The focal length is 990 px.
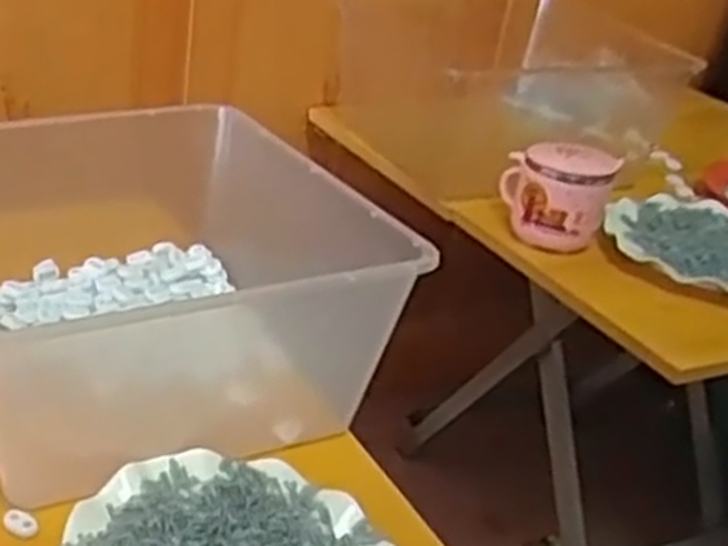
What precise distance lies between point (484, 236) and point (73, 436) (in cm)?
50.9

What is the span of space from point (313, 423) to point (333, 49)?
0.62m

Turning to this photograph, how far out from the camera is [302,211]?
2.419 feet

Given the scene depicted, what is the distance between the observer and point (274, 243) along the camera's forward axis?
786mm

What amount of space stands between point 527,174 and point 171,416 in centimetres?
44.9

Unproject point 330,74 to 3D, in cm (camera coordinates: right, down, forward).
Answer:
(-4.4, -23.3, 119.0)

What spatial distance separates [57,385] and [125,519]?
14.3 centimetres

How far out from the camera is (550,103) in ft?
4.11

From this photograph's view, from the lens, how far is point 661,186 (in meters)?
1.13

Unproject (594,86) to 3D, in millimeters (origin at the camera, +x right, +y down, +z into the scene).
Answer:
(254, -213, 1228)

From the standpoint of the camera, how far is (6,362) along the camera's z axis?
25.85 inches

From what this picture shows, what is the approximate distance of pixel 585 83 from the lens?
1.23 meters

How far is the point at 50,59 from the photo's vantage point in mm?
994

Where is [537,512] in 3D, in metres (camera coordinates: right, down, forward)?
(0.204, 0.294, 1.285)

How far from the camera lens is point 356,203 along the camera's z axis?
0.68 meters

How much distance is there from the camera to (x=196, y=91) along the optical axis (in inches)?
43.92
